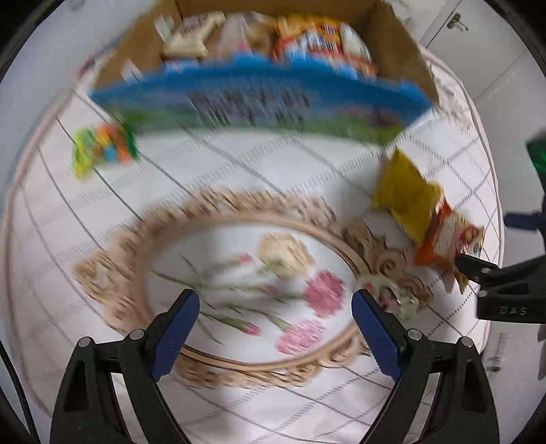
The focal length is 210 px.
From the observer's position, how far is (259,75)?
12.2cm

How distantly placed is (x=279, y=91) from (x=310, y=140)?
8.0cm

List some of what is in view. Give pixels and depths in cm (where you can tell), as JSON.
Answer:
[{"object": "white tablecloth", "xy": [259, 164], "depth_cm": 20.6}, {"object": "open cardboard box", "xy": [392, 37]}, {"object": "small metal handle", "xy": [453, 21]}, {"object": "woven-rimmed placemat", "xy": [238, 283], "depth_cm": 18.7}]

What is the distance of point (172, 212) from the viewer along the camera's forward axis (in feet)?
0.622

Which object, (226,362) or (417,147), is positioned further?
(417,147)

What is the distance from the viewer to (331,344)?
186 millimetres

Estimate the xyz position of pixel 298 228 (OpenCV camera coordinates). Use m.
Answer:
(0.023, -0.002, 0.200)

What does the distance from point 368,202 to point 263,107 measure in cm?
14.4

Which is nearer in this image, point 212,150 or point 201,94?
point 201,94

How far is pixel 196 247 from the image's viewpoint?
0.187m

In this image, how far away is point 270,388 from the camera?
17.4cm

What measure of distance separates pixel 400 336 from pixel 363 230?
0.154 m

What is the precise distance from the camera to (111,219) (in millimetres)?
173

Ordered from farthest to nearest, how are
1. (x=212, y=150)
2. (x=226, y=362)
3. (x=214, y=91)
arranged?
(x=212, y=150) → (x=226, y=362) → (x=214, y=91)

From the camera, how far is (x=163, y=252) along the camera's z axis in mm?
181

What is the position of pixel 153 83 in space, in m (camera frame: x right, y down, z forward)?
(-0.097, -0.117, 0.115)

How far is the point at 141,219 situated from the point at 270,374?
0.204m

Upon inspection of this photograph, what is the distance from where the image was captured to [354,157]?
0.214 m
